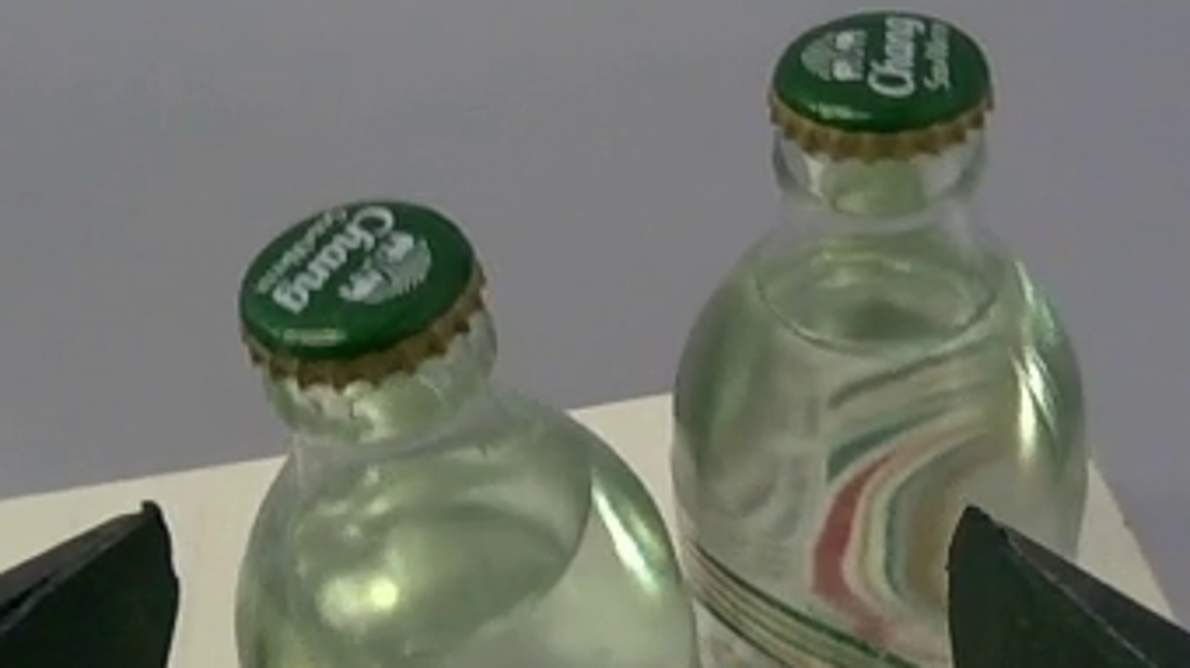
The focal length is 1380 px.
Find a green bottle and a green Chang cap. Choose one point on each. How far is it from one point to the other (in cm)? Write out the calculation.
Green bottle: at (470, 652), depth ~ 16.3 cm
Green Chang cap: at (358, 292), depth ~ 14.4 cm
Gap across the image ~ 4.3 cm
Depth gap = 16.3 - 14.4 = 1.9 cm
Total distance = sqrt(gap across the image**2 + depth gap**2) = sqrt(4.3**2 + 1.9**2) = 4.7 cm
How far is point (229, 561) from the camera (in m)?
0.346
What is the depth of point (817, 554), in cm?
19.3
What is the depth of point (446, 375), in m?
0.148
